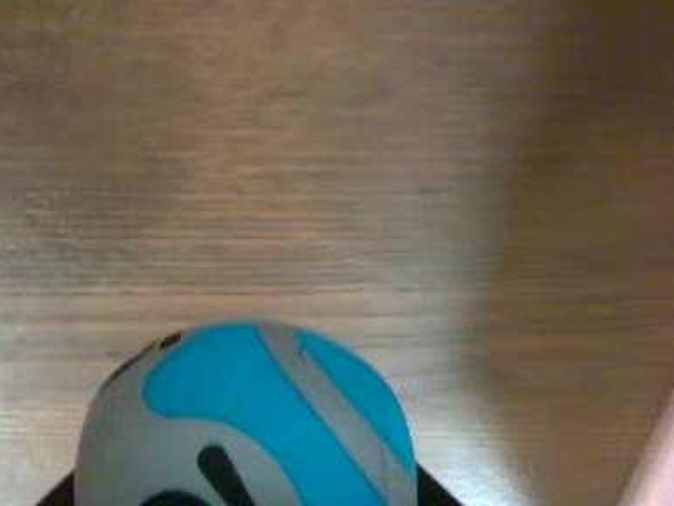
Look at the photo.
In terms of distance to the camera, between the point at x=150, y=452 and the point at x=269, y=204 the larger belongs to the point at x=269, y=204.
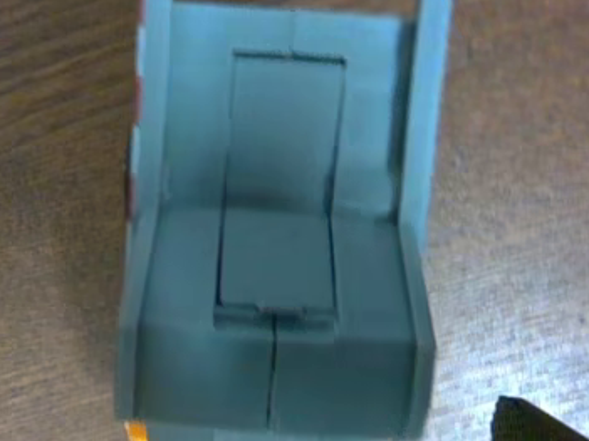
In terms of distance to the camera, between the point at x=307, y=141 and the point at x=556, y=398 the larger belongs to the point at x=556, y=398.
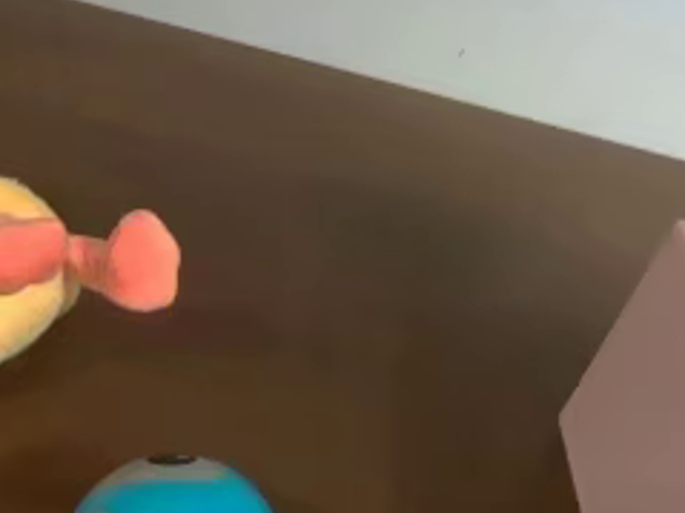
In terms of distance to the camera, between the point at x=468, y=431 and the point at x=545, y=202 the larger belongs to the point at x=545, y=202.
